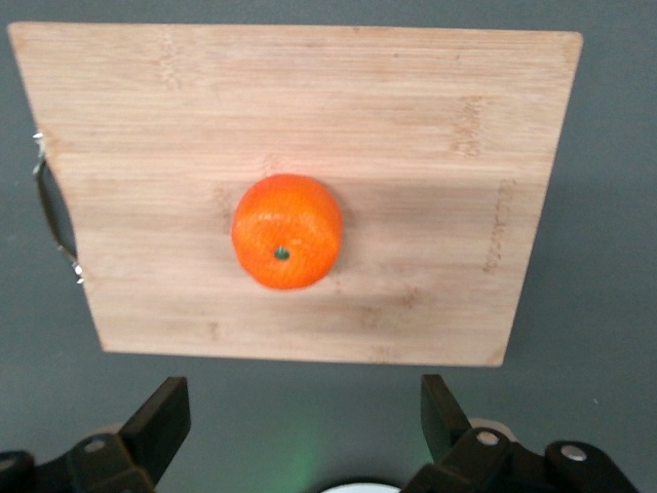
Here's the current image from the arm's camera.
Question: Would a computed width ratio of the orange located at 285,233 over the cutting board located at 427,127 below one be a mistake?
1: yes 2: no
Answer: 2: no

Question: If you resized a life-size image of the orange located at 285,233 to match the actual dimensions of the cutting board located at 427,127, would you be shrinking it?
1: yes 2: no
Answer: 2: no

